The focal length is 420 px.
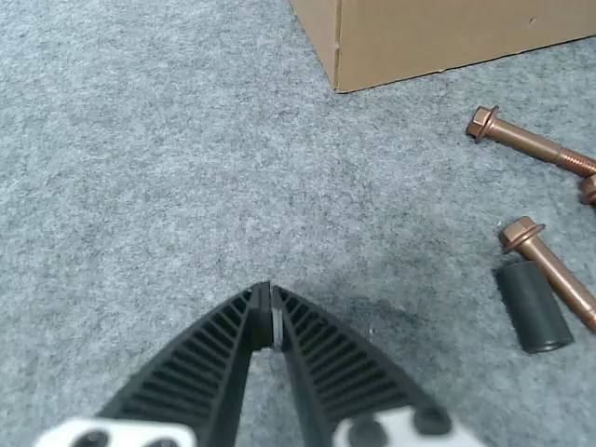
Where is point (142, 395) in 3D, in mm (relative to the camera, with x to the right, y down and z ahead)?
(-32, 35, 86)

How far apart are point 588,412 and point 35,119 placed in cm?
30.9

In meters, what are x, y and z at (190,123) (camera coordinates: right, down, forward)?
(-0.061, -0.057, 0.243)

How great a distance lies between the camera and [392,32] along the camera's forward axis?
0.727ft

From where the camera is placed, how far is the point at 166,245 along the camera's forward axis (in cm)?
20.2

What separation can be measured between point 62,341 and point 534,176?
0.775 ft

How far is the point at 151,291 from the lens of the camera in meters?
0.19

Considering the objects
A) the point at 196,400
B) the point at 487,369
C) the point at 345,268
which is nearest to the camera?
the point at 196,400

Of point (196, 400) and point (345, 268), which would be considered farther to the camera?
point (345, 268)

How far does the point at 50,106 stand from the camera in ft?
0.83

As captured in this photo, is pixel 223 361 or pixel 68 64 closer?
pixel 223 361

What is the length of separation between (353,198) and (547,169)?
4.01 inches

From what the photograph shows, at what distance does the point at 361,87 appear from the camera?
0.819 feet

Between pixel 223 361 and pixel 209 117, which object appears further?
pixel 209 117

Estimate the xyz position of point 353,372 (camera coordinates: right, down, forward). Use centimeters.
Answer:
(1.2, 3.3, 9.2)

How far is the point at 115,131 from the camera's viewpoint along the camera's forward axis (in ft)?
0.79

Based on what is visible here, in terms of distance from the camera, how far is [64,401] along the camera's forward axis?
6.61 inches

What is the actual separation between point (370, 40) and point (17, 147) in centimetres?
20.4

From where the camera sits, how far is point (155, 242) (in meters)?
0.20

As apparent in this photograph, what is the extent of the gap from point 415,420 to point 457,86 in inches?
8.71

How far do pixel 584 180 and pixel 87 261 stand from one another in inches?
9.56

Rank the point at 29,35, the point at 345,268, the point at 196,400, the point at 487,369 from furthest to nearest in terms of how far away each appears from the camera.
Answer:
the point at 29,35, the point at 345,268, the point at 487,369, the point at 196,400

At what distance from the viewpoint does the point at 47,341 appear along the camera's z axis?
0.18 meters
